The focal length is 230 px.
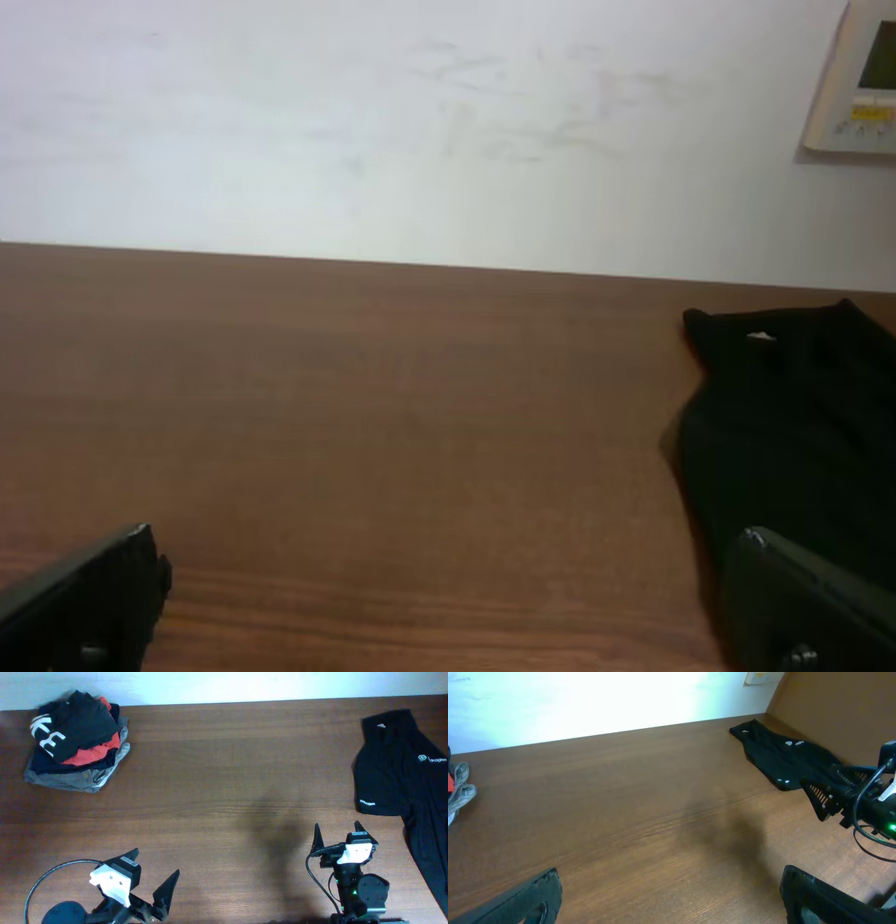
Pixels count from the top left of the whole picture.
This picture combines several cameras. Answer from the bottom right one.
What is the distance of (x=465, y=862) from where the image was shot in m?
0.38

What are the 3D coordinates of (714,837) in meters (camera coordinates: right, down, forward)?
(0.093, 0.087, 0.495)

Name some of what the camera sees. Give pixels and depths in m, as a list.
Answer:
- black shirt [792,752]: 0.808 m

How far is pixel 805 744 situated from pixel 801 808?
1.214 ft

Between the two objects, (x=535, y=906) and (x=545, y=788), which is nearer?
(x=535, y=906)

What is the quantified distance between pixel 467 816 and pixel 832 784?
2.168ft

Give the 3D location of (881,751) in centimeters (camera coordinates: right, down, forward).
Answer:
(30.0, -6.7, 32.2)

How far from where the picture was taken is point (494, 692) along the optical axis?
1.678ft

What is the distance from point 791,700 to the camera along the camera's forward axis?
0.98m

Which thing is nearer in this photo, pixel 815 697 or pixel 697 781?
pixel 697 781

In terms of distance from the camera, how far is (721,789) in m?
0.62

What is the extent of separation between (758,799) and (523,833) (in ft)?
1.81

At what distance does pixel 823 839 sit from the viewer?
54.8 centimetres

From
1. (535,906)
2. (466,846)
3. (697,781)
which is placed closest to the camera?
(535,906)

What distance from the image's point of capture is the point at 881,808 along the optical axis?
0.33 m

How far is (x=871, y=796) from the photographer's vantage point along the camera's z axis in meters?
0.34

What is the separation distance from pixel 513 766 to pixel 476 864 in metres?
0.27

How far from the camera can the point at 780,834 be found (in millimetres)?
535
